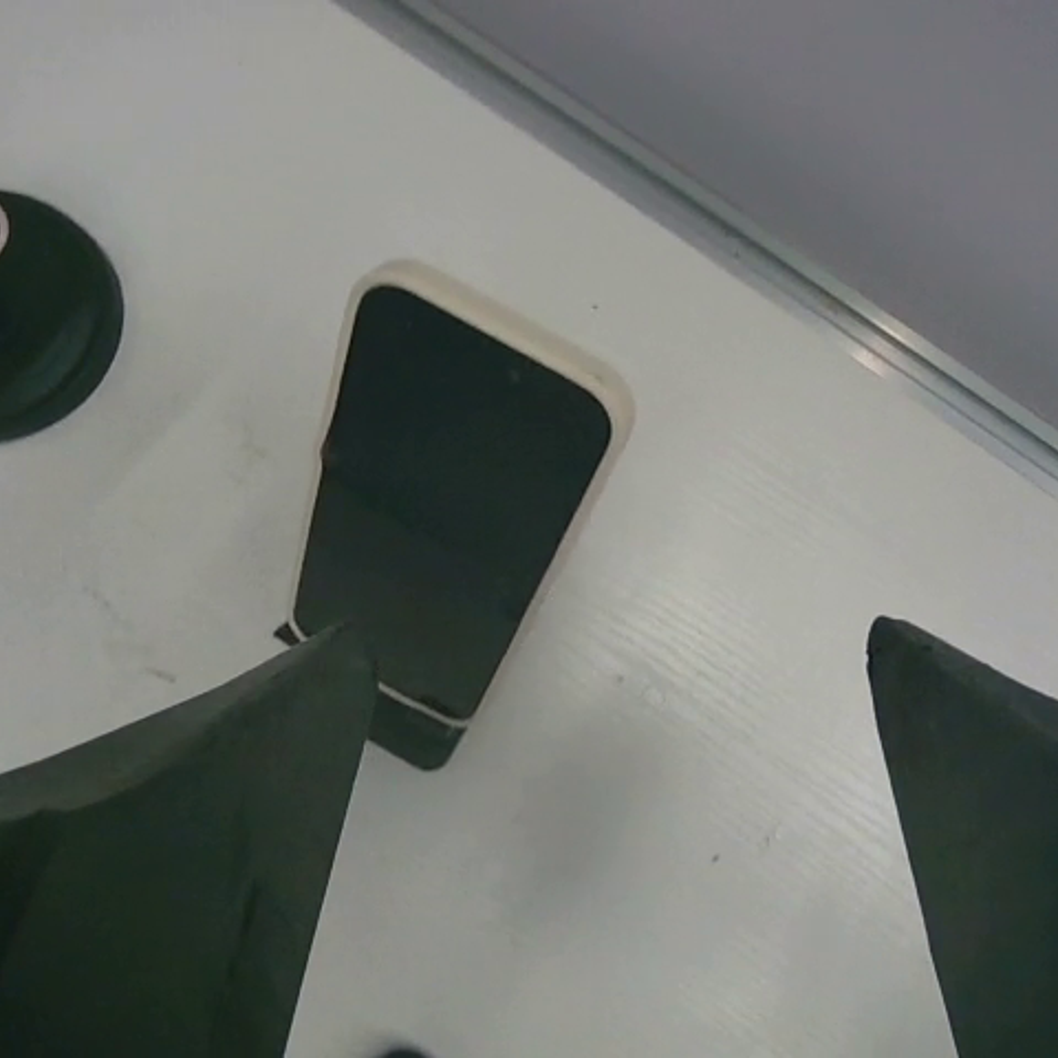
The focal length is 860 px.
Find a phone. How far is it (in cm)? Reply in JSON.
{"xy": [477, 430], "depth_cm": 21.7}
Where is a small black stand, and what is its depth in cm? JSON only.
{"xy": [25, 351], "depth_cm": 36.0}
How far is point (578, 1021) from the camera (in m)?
0.34
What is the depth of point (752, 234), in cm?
42.5
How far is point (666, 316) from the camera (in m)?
0.40
